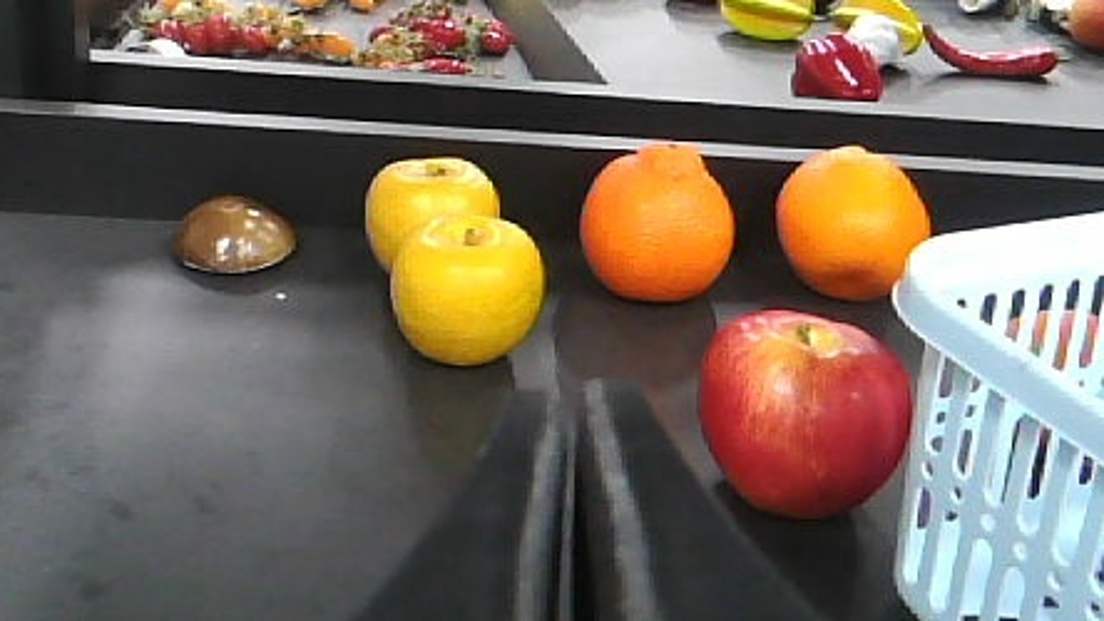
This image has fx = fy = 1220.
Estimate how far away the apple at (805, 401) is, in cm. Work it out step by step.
Physical size: about 9.3 cm
Opposite edges: (805, 314), (805, 517)
Size in pixels = 517 - 314 = 203 px
Distance from the camera = focal length * physical size / size in pixels = 1220 * 9.3 / 203 = 55.9 cm
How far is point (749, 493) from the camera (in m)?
0.56
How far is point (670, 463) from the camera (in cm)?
9.7
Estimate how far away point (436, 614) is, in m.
0.08
